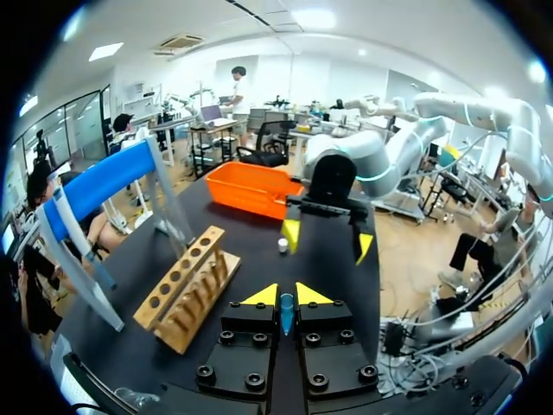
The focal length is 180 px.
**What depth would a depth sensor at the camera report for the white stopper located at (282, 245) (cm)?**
Approximately 42.0 centimetres

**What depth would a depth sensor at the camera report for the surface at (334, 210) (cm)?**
Approximately 29.2 centimetres

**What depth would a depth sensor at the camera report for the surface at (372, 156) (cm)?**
Approximately 33.0 centimetres

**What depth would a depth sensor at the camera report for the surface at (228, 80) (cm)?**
Approximately 442.2 centimetres

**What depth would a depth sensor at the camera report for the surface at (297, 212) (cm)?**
Approximately 26.2 centimetres

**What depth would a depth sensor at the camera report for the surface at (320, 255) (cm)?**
Approximately 43.2 centimetres

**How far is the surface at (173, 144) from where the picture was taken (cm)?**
Approximately 377.0 centimetres

